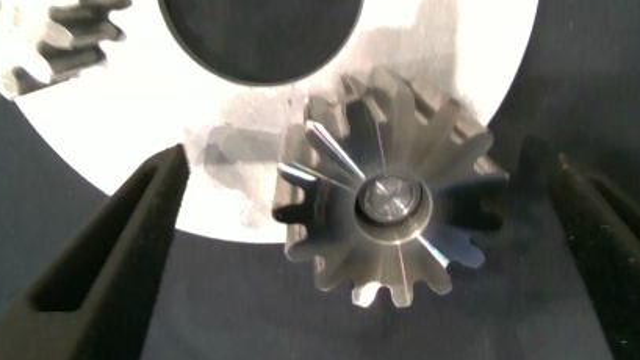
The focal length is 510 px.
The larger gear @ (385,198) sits 0.118 m from the camera.
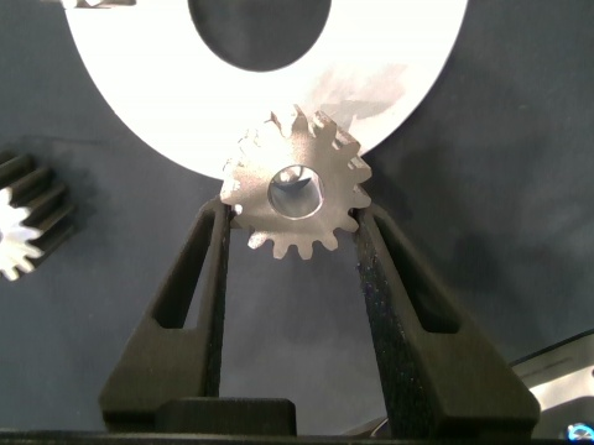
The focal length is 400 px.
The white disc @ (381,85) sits 0.150 m from the camera.
